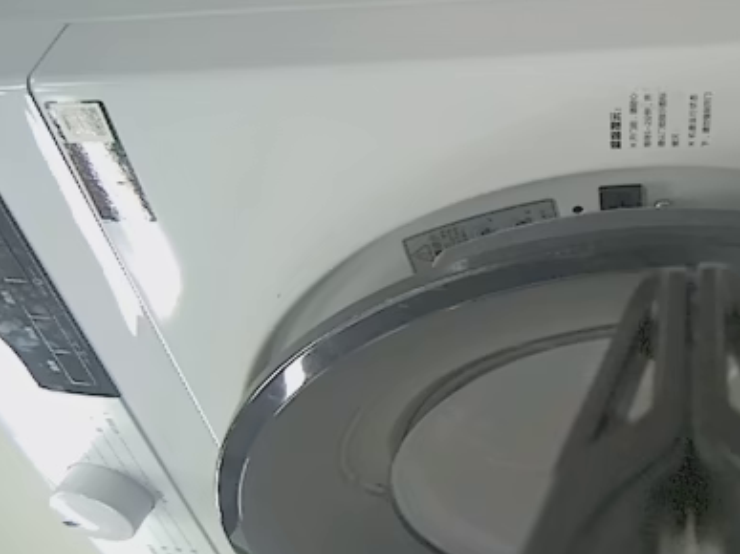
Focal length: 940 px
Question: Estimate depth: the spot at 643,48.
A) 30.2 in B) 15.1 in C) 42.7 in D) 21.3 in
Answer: B)

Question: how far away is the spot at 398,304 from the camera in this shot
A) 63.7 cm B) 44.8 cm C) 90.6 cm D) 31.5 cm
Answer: B)

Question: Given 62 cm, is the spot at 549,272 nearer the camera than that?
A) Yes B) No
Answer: A)

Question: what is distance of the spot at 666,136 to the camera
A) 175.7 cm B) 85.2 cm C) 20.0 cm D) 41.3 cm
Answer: D)

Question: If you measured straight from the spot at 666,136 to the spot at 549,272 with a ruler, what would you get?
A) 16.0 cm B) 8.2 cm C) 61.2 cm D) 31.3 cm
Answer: B)

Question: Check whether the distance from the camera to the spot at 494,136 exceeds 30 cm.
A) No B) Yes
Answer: B)

